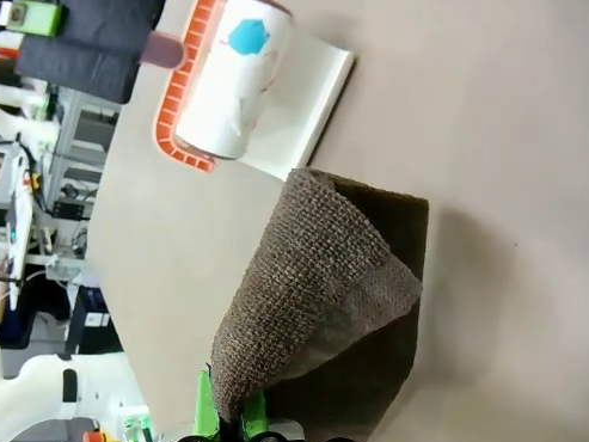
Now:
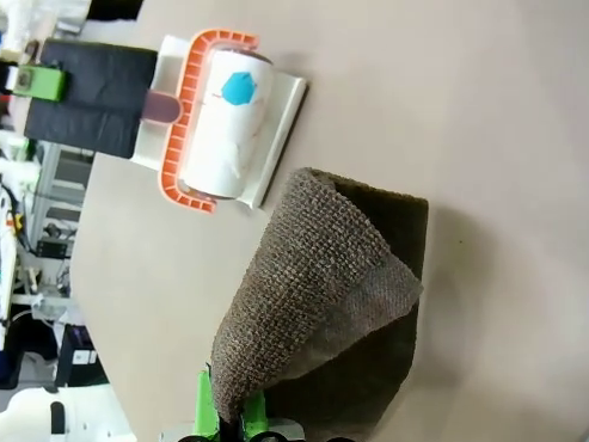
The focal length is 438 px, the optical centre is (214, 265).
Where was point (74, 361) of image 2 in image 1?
[87, 323]
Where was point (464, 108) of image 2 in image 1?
[526, 100]
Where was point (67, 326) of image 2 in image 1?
[81, 288]
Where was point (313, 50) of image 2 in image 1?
[362, 23]
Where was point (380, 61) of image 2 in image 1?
[436, 41]
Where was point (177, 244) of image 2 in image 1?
[204, 216]
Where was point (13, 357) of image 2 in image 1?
[25, 317]
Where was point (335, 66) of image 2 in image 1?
[385, 41]
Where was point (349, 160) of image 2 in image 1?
[398, 143]
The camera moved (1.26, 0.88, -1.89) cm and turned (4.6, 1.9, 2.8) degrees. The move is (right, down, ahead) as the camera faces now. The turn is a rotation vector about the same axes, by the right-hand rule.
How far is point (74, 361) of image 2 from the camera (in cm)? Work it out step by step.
Match in image 1: (87, 323)
Lens distortion: too large to triangulate
Depth by eye ≈ 191.0 cm
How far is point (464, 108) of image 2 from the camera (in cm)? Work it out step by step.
Match in image 1: (526, 100)
Lens distortion: too large to triangulate
Depth by eye ≈ 20.0 cm
